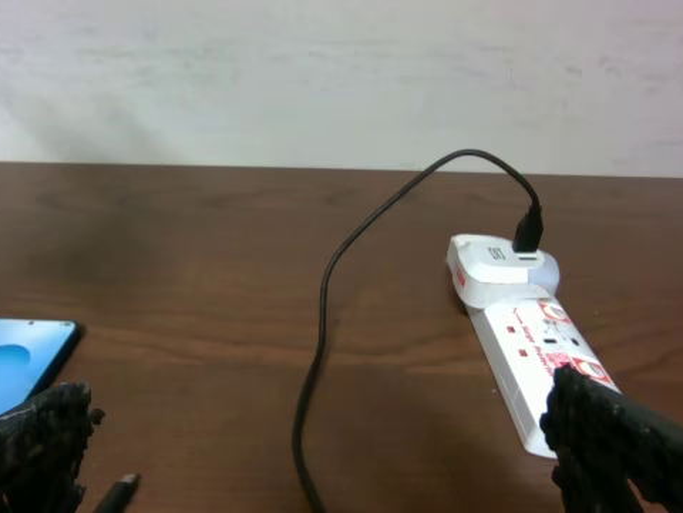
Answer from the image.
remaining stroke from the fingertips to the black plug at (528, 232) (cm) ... 23.0
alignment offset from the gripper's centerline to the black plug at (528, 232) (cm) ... 15.6 to the right, 4.9 down
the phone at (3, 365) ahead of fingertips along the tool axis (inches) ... 6.8
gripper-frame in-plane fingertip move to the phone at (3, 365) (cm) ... 20.2 to the left, 12.2 down
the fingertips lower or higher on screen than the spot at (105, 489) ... higher
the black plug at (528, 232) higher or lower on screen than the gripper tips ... higher
